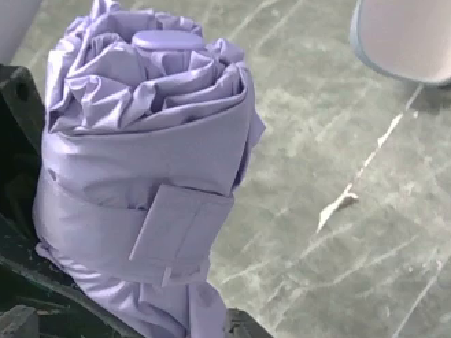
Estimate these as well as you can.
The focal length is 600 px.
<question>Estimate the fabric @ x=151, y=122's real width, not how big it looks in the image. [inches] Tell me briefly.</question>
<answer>For the fabric @ x=151, y=122, the width is 2.5 inches.</answer>
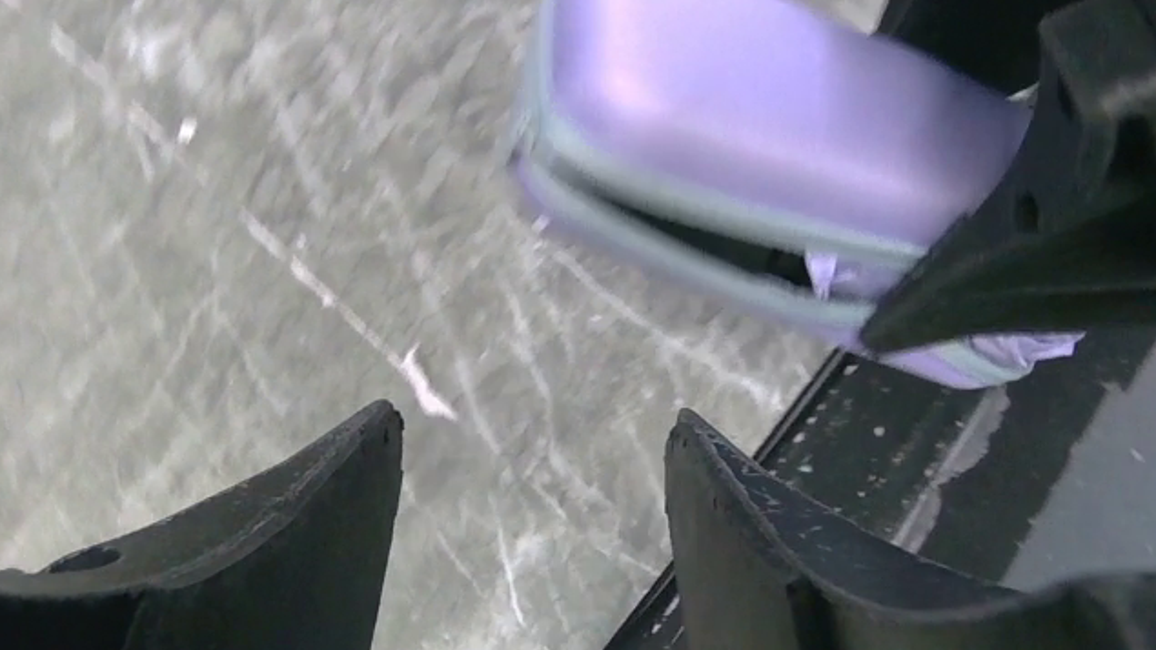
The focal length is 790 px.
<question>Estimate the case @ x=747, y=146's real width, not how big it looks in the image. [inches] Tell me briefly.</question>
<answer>For the case @ x=747, y=146, the width is 2.8 inches.</answer>
